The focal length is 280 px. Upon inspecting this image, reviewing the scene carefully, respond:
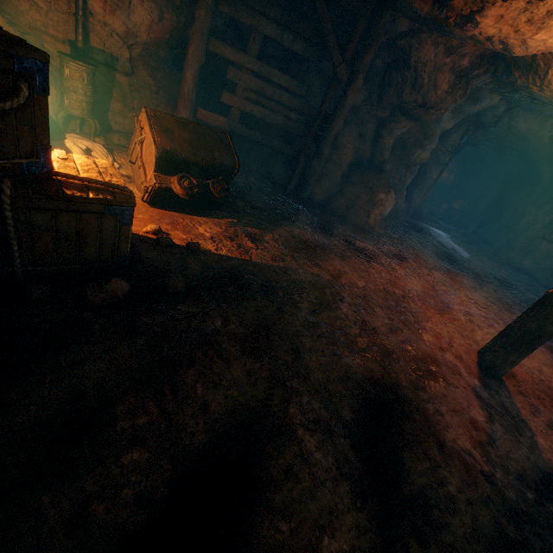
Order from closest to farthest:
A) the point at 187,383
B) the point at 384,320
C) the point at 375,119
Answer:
the point at 187,383, the point at 384,320, the point at 375,119

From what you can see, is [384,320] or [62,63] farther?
[62,63]

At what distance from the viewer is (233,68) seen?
20.2 feet

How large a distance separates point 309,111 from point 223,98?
2.09 meters

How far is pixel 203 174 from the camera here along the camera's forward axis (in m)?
4.69

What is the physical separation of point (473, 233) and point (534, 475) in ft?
60.9

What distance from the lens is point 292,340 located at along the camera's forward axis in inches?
121

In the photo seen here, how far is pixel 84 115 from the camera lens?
5.03m

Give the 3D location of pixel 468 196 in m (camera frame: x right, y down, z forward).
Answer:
(14.05, -5.84, 20.20)

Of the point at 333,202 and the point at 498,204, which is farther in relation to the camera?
the point at 498,204

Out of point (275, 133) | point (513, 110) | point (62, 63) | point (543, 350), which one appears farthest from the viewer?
point (513, 110)

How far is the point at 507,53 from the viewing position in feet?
17.5

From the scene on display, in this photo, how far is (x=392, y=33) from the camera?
654 cm

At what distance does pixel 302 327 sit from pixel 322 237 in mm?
3349

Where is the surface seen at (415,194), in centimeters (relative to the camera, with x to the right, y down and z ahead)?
(639, -376, 1273)

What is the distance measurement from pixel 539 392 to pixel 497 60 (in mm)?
7716

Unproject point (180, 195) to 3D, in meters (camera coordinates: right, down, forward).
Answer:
(-1.42, -1.19, 4.08)

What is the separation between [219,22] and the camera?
646 centimetres

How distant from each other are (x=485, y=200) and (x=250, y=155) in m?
18.2

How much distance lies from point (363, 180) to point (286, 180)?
2468 mm

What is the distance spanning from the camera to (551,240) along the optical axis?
38.2 feet

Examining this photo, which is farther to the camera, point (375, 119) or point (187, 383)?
point (375, 119)

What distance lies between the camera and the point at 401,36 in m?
6.65
